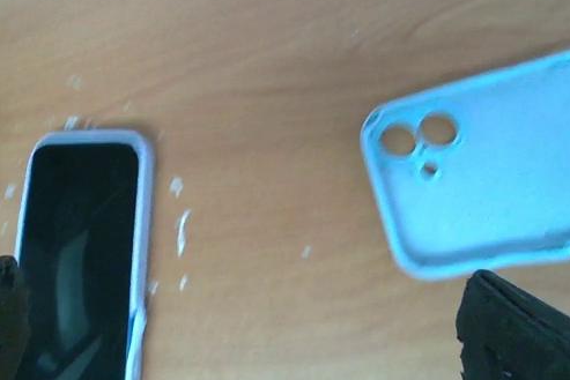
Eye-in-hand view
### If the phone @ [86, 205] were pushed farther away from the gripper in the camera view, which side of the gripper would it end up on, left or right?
left

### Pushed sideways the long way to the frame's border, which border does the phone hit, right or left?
right

